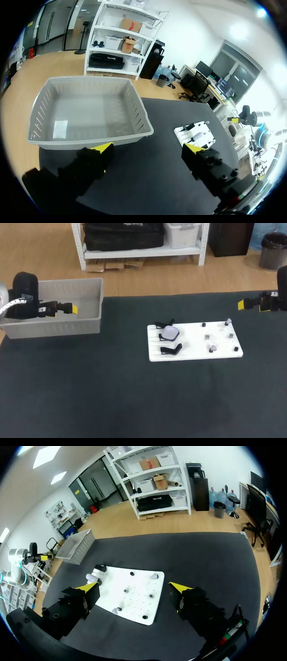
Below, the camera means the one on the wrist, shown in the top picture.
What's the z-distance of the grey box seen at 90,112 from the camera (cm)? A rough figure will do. Looks like 28 centimetres.
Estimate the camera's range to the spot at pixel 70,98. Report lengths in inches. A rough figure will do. 10 inches or so.
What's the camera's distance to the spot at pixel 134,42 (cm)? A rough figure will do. About 127 centimetres.
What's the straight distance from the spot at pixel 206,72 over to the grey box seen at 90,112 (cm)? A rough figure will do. 307 centimetres
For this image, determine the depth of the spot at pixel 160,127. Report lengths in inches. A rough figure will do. I'd estimate 14 inches.
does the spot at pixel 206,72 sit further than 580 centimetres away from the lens no
